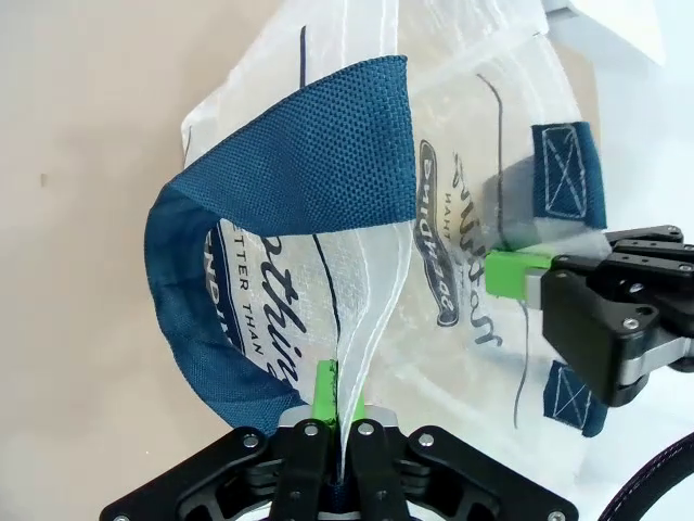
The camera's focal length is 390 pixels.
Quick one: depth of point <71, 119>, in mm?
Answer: The depth is 268 millimetres.
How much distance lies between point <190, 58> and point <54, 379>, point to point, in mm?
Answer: It's about 335 millimetres.
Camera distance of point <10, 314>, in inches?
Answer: 10.7 inches from the camera.
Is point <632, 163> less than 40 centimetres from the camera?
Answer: no
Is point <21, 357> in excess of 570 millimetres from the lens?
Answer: no
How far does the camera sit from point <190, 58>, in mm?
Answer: I'd say 303 millimetres.
